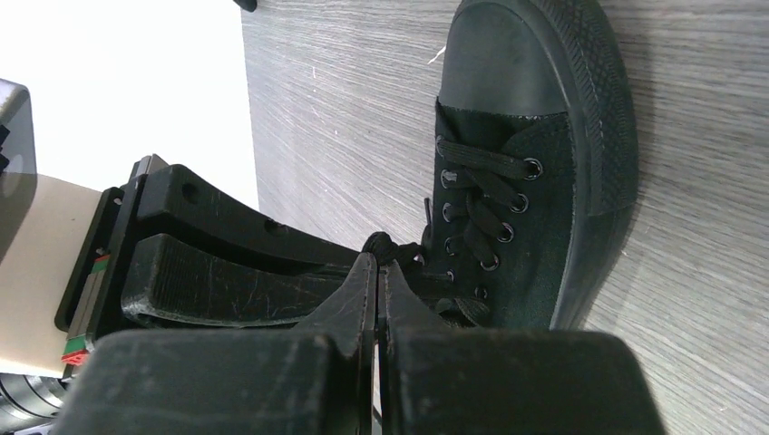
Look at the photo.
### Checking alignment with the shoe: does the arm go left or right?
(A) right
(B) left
A

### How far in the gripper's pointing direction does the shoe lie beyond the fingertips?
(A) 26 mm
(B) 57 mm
A

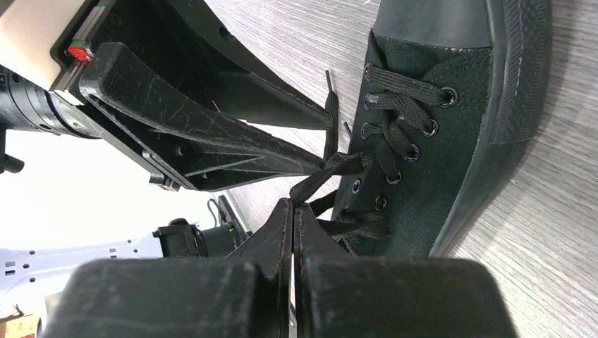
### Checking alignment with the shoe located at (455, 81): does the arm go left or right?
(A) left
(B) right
B

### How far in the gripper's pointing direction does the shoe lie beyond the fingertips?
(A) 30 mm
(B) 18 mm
A

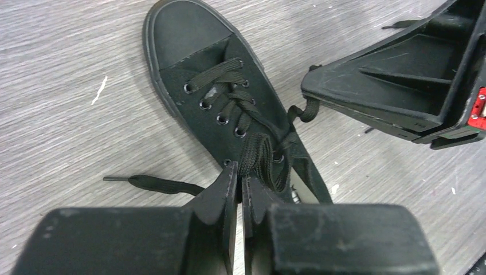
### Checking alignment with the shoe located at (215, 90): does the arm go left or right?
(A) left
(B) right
A

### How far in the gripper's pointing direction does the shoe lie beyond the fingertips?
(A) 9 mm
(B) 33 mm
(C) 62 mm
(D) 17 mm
C

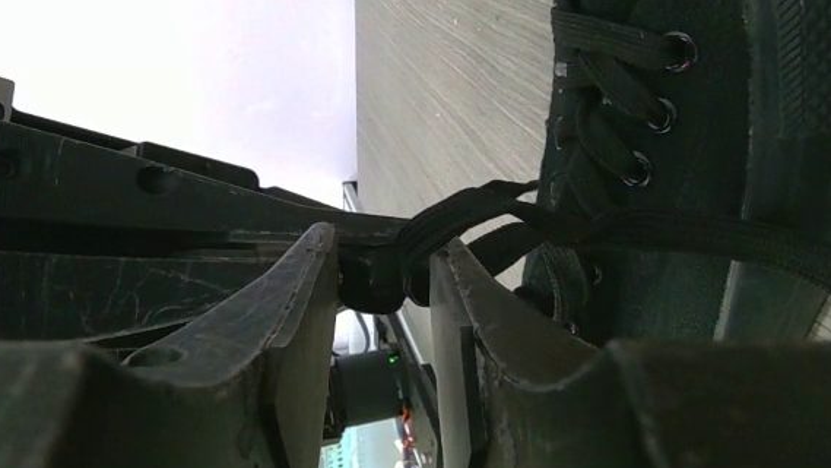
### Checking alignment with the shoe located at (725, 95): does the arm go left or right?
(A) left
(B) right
B

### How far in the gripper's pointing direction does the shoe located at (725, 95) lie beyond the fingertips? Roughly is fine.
15 mm

